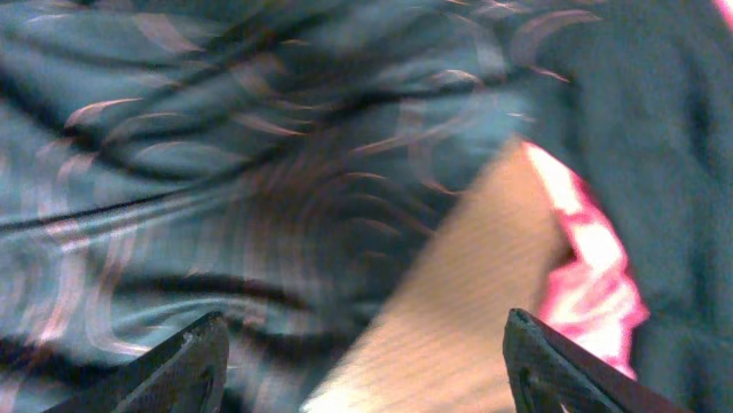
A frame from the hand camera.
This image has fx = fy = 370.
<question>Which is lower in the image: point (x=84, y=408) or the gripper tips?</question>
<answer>Point (x=84, y=408)</answer>
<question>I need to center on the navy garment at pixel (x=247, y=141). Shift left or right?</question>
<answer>Left</answer>
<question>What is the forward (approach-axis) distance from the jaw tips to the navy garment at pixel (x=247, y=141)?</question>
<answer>13.1 centimeters</answer>
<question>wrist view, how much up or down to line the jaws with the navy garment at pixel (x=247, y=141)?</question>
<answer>1.7 centimeters up</answer>
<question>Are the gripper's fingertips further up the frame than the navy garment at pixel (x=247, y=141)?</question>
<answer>No</answer>
